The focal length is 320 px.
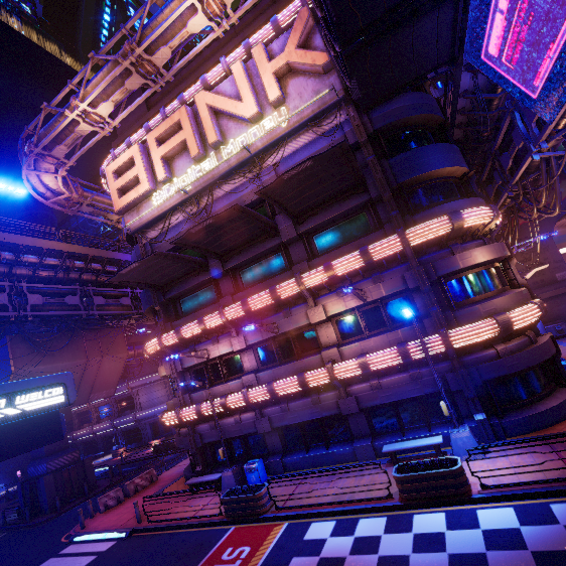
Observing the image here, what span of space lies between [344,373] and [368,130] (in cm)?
1174

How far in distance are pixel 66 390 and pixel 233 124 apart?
619 inches

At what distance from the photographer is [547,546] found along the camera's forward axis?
24.7 ft

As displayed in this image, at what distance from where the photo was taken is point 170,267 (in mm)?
18549

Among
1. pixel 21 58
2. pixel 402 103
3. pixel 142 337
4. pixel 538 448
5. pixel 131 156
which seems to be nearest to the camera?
pixel 538 448

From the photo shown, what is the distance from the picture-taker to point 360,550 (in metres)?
9.27

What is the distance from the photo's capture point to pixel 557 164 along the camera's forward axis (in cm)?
1613

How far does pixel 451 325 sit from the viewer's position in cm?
1405

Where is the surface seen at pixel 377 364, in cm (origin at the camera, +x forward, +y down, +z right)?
(1449, 367, 421)

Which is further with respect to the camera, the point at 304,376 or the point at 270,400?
the point at 270,400

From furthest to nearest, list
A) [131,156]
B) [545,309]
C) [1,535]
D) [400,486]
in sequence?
[1,535]
[131,156]
[545,309]
[400,486]

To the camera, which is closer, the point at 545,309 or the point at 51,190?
the point at 545,309

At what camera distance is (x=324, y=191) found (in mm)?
15766

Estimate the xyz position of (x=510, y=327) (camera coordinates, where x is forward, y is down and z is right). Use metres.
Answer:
(13.11, 1.82, 9.02)

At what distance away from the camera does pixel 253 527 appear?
1249 cm

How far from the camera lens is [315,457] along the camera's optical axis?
53.1 ft

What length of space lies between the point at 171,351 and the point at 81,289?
12.2m

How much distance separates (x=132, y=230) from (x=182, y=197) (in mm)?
4552

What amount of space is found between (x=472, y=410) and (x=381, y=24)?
15.0 metres

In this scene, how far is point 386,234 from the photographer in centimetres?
1558

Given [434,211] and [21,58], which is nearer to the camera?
[434,211]

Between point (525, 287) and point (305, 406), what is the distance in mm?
11994

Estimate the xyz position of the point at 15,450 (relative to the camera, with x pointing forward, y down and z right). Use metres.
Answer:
(6.84, 3.76, -5.99)
